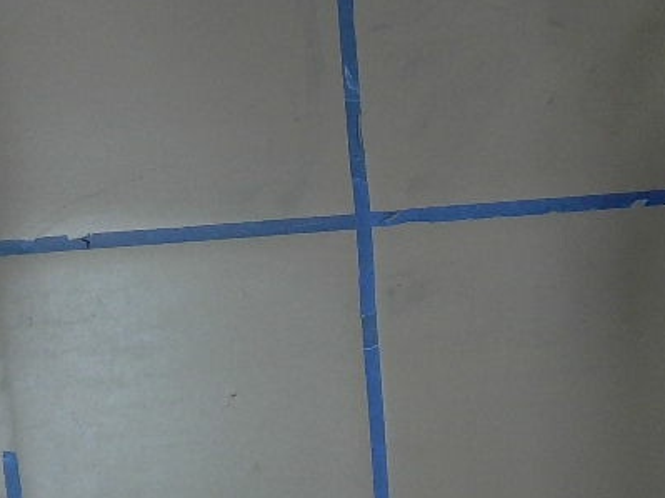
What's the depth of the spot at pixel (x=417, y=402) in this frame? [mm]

approximately 512 millimeters

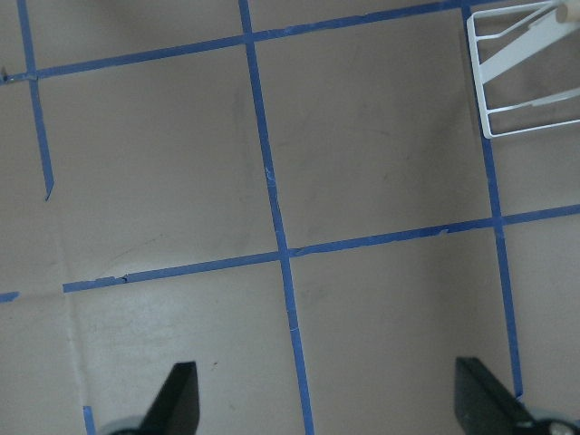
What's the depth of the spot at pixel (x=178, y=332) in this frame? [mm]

approximately 470 millimeters

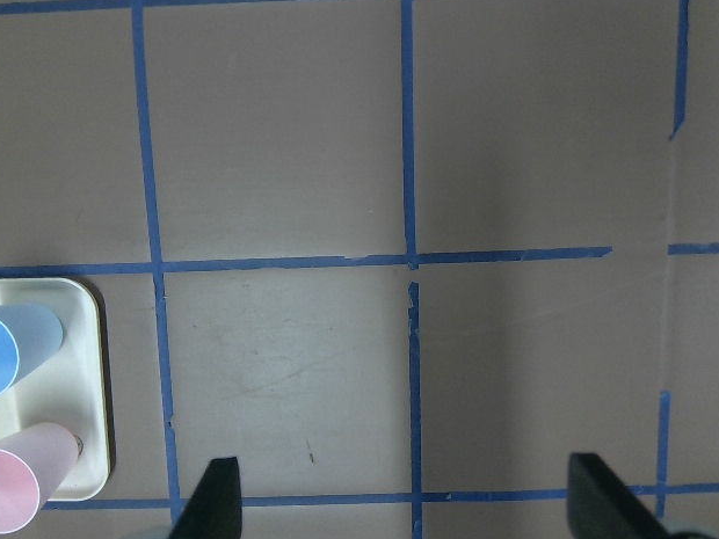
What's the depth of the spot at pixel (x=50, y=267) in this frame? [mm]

approximately 505 millimeters

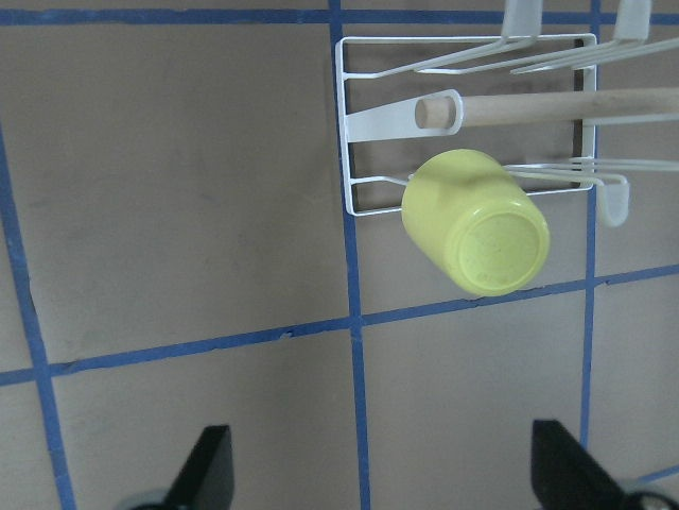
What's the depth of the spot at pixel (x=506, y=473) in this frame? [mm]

approximately 490 millimeters

